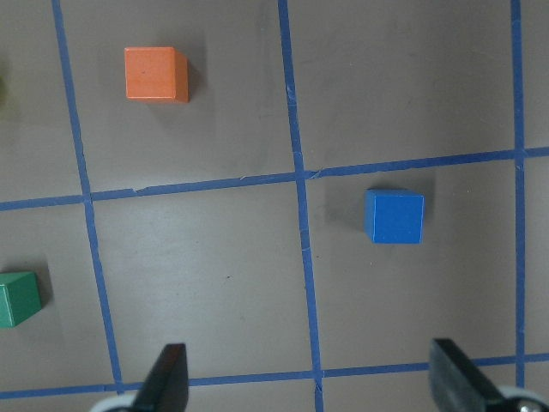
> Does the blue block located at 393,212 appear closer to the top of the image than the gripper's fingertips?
Yes.
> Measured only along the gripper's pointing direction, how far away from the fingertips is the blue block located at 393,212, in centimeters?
Something like 23.8 centimeters.
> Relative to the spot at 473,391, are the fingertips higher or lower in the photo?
The fingertips are higher in the photo.
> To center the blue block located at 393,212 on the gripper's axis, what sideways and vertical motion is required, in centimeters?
Go 10.3 centimeters to the right and 2.5 centimeters up.
